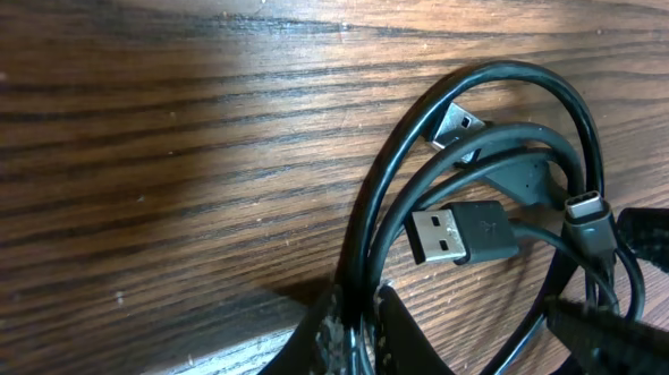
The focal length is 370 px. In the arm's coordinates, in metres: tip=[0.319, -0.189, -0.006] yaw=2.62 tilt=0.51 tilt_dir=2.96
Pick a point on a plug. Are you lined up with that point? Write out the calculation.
Plug: at (462, 233)
Going straight down, the gripper lands at: (360, 302)
Error right in the image ≈ 0.023 m
Error up in the image ≈ 0.019 m
Image right, in the arm's axes = (cos(yaw), sin(yaw)) = (cos(2.62), sin(2.62)) = (-0.867, 0.498)
Image up, in the arm's axes = (-sin(yaw), cos(yaw)) = (-0.498, -0.867)
Move = error right × image right + error up × image up = 0.023 × (-0.867, 0.498) + 0.019 × (-0.498, -0.867) = (-0.029, -0.005) m
Target = tip + move = (0.319, -0.189) + (-0.029, -0.005) = (0.290, -0.194) m
Length of the move = √((-0.029)² + (-0.005)²) = 0.029 m
Lined up (within 0.02 m)? 0.029 ≥ 0.02, so no
